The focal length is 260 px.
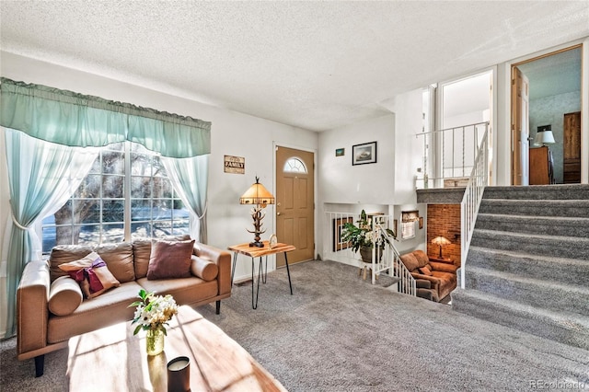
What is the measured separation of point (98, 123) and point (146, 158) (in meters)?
0.61

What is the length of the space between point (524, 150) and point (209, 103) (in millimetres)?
4904

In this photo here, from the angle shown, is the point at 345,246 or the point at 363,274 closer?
the point at 363,274

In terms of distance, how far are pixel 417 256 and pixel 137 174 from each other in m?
4.97

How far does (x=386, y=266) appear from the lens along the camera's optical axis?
423 cm

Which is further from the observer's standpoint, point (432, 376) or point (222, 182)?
point (222, 182)

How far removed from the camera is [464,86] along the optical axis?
5.43m

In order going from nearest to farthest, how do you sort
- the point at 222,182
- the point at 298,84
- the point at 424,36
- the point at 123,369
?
1. the point at 123,369
2. the point at 424,36
3. the point at 298,84
4. the point at 222,182

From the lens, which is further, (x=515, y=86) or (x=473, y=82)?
(x=473, y=82)

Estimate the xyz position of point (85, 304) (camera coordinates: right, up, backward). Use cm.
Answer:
(-167, -86, -204)

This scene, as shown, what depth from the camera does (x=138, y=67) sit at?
8.46 ft

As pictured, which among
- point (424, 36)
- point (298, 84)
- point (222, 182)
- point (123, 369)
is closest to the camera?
point (123, 369)

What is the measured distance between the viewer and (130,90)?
295 centimetres

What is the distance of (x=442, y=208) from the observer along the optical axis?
568 centimetres

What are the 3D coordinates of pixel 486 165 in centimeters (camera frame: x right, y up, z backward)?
(272, 44, -363)

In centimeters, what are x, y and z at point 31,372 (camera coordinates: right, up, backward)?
(-190, -128, -185)

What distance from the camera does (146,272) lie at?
2.74 m

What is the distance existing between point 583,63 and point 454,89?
2558mm

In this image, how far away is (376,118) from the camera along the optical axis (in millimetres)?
4277

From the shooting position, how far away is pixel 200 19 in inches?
74.6

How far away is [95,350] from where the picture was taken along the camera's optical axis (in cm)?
148

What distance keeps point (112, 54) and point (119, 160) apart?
1.13 m

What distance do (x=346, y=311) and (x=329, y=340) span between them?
0.59 metres
